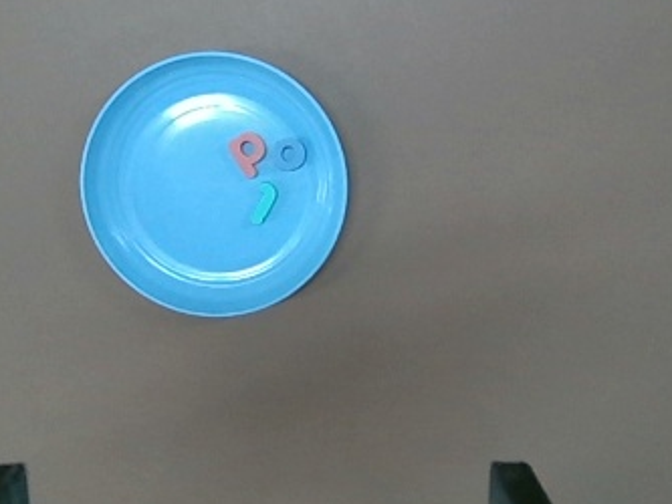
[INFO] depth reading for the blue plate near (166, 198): 59.1 cm
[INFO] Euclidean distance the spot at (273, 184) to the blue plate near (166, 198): 8.2 cm
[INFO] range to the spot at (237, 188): 59.1 cm
